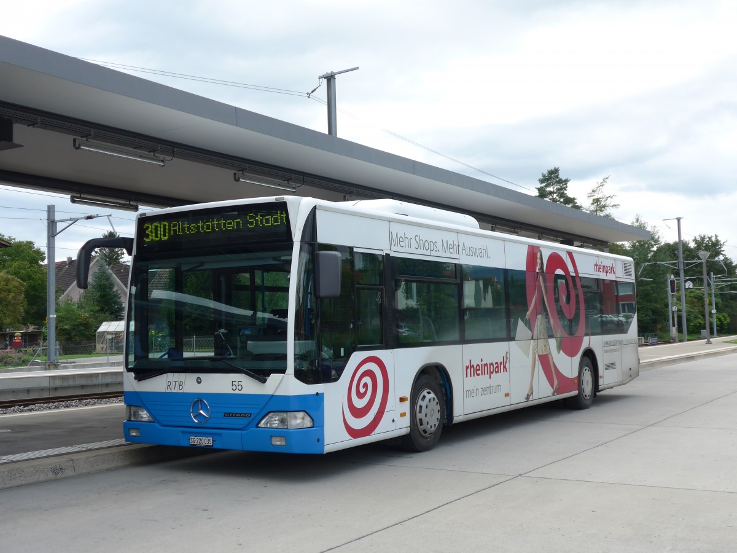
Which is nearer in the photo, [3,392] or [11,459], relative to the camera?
[11,459]

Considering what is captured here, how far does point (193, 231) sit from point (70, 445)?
3.46 metres

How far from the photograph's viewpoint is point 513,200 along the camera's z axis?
60.8ft

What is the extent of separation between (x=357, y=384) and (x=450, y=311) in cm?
236

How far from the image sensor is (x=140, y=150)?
1167 cm

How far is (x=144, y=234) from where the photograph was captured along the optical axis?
911cm

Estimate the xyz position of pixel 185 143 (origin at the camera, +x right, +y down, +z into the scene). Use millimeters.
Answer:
(-2865, -2085, 11875)

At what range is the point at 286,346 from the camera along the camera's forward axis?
7844 mm

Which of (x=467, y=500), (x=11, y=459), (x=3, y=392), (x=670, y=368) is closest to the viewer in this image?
(x=467, y=500)

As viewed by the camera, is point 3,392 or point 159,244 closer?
point 159,244

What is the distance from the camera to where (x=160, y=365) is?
8664 millimetres

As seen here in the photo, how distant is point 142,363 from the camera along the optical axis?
881 centimetres

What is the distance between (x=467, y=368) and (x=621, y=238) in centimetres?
1796

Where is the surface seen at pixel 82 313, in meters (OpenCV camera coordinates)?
(-25.15, 3.21, 66.62)

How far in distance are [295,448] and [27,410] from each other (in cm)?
1041

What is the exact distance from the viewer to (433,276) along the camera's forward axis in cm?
1014

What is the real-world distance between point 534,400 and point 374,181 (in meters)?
5.61

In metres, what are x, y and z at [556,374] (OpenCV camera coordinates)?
(3.33, 1.73, 13.41)

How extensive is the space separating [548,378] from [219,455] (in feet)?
19.4

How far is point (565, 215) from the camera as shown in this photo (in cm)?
2148

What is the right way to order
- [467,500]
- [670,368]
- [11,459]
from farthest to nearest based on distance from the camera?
[670,368], [11,459], [467,500]

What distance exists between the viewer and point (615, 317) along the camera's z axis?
16312 mm

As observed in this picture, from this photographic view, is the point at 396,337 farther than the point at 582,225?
No
